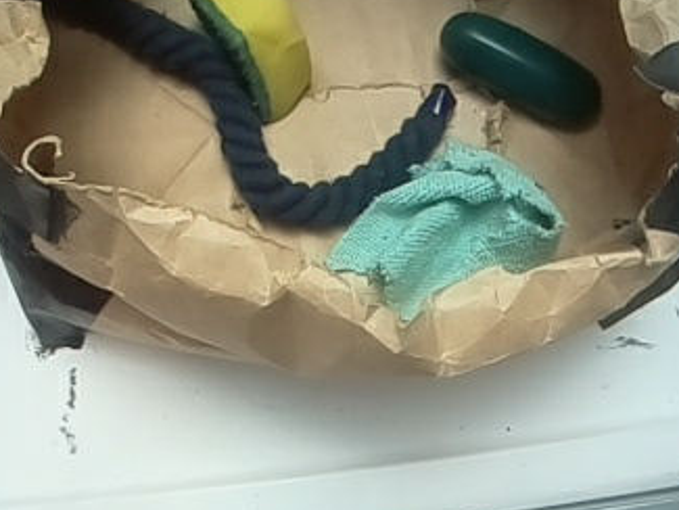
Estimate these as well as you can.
Prompt: Where in the image do you see the cloth, and how far from the camera (in cm)? If something is missing from the image, reply 'not visible'.
Response: <454, 226>, 28.5 cm

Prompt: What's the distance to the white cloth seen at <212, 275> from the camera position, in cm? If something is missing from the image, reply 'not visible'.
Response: not visible

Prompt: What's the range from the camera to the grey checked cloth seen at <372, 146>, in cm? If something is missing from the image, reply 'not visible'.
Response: not visible

Prompt: depth from camera for the spot at pixel <623, 103>
Report lengths in cm.
Response: 30.5 cm

Prompt: Measure how far the spot at pixel <471, 239> and the spot at pixel <412, 446> are from each other. Report lengths in cm.
Response: 9.1 cm

